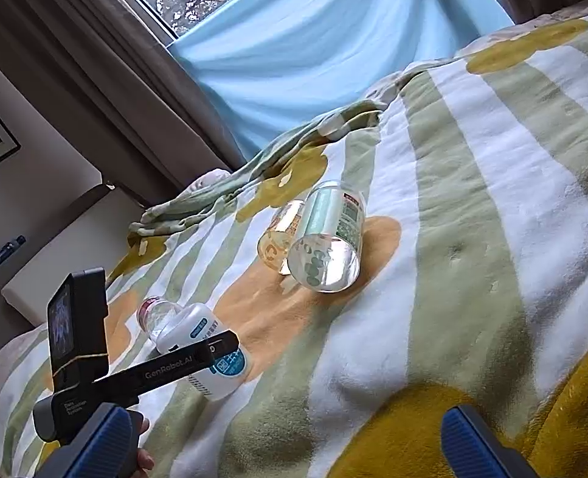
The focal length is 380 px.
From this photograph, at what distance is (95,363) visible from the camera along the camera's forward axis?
216 millimetres

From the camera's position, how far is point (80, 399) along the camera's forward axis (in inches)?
7.63

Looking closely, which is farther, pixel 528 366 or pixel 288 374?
pixel 288 374

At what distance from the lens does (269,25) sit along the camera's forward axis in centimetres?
117.5

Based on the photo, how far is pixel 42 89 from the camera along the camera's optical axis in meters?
1.282

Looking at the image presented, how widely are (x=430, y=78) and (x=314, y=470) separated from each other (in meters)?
0.657

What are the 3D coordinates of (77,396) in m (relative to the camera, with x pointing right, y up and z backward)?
(-0.139, -0.095, -0.193)

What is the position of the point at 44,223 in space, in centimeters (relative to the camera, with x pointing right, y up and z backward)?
(-99.0, 10.4, -125.7)

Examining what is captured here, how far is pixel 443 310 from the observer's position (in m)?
0.210

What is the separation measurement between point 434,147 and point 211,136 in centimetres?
102.7

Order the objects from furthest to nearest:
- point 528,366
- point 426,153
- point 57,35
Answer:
point 57,35
point 426,153
point 528,366

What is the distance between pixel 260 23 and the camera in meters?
1.179

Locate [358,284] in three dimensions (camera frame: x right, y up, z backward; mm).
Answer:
(55, -38, -314)

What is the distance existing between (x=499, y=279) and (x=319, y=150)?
2.028ft

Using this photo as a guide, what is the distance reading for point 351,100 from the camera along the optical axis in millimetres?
1242

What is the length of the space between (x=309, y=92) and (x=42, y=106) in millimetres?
1159

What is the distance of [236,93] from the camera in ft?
4.426

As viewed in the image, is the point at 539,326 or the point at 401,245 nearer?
the point at 539,326

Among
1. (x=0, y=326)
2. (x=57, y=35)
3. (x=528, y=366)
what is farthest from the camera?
(x=57, y=35)

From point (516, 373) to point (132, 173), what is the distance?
1.524m

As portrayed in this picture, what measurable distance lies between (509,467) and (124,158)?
62.09 inches

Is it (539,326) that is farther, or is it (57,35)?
(57,35)

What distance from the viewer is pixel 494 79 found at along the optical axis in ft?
1.484
